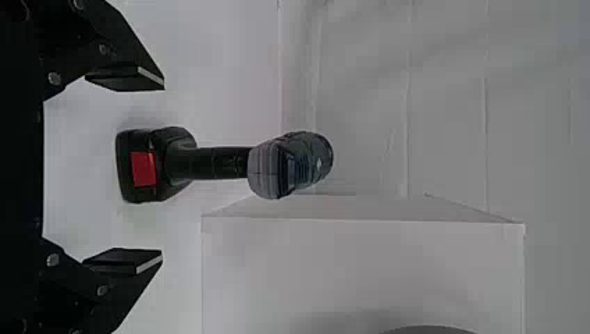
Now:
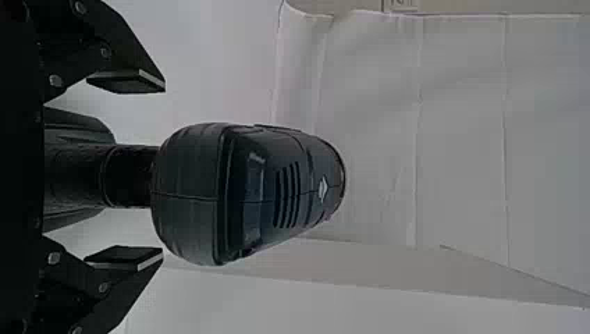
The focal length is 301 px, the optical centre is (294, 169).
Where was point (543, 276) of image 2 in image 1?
[515, 214]
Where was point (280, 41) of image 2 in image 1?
[279, 21]
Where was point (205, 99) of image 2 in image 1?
[229, 93]
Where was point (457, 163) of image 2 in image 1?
[443, 123]
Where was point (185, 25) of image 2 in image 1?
[212, 41]
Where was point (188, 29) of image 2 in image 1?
[214, 43]
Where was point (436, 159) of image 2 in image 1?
[424, 121]
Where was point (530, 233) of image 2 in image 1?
[506, 179]
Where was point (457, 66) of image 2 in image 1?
[442, 33]
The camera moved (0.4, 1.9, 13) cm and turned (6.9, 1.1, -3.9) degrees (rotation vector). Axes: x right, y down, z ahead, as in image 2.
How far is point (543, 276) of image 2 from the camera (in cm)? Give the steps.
Same point in image 1: (515, 214)
Lens distortion: small
With the camera's turn undone = (515, 214) rotated by (-6.9, -1.1, 3.9) degrees = (508, 266)
Disparity in x = 508 - 543 = -35 px
Pixels from centre = 508 - 294 = 214 px
Depth = (focal length * move right - pixels from centre * move ahead) / disparity = (301 * 0.4 - 214 * 13) / (-35) = (120.4 - 2782) / (-35) = -2661.6 / (-35) = 76.0 cm
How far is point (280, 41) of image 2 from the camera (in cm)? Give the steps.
Same point in image 1: (279, 21)
Lens distortion: small
With the camera's turn undone = (279, 21) rotated by (-6.9, -1.1, 3.9) degrees = (283, 63)
Disparity in y = 63 - 41 = 22 px
Pixels from centre = 63 - 169 = -106 px
Depth = (focal length * move down - pixels from centre * move ahead) / disparity = (301 * 1.9 - (-106) * 13) / 22 = (571.9 - (-1378)) / 22 = 1949.9 / 22 = 88.6 cm
